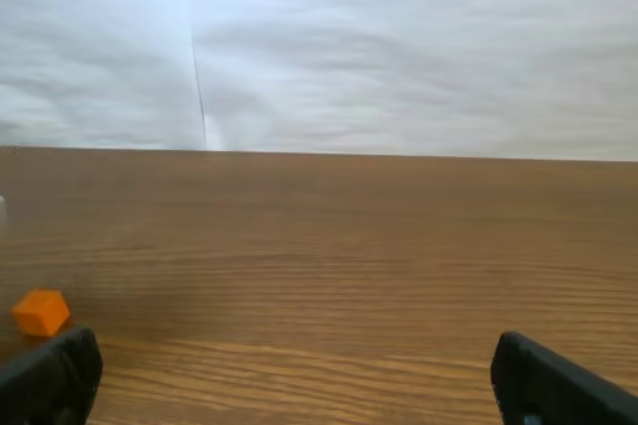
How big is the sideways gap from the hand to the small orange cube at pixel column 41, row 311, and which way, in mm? Around 205 mm left.
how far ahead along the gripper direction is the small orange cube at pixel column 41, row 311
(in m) 0.174 m or so.
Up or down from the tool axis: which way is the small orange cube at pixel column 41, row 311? You'd move down.
